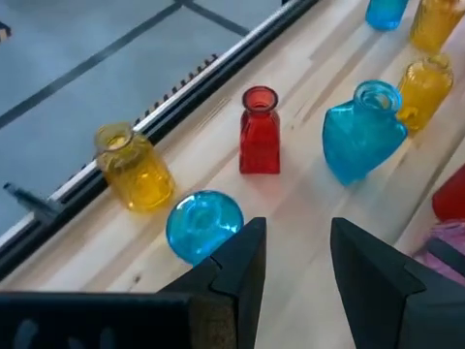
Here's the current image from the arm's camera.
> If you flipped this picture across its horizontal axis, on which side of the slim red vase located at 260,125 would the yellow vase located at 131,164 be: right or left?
Left
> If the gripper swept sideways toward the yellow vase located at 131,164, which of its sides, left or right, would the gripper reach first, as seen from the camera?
Right
